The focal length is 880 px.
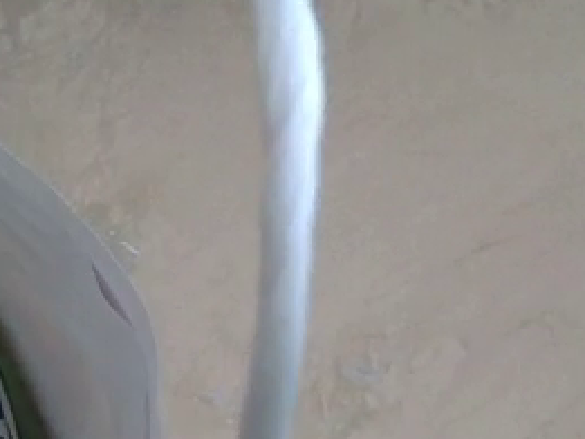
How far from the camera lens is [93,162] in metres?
0.416

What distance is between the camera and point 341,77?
0.458 m

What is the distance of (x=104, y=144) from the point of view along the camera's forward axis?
42.0cm

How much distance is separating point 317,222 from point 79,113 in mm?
124

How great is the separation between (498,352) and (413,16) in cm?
18.4

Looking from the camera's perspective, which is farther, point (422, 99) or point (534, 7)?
point (534, 7)

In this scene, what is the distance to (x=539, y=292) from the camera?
446 millimetres

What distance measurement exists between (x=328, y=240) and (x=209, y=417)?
0.104 meters

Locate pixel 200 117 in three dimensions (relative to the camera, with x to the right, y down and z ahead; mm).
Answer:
(-45, -49, 434)

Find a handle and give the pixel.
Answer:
(274,193)

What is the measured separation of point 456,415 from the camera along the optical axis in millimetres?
417

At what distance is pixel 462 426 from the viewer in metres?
0.415

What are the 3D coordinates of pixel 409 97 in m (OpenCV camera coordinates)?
(0.061, -0.062, 0.464)

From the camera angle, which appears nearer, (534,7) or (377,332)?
(377,332)

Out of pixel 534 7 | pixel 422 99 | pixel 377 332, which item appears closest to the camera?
pixel 377 332

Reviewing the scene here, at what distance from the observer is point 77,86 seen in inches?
16.75

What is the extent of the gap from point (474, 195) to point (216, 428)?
17.9 cm

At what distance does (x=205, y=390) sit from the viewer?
0.394m
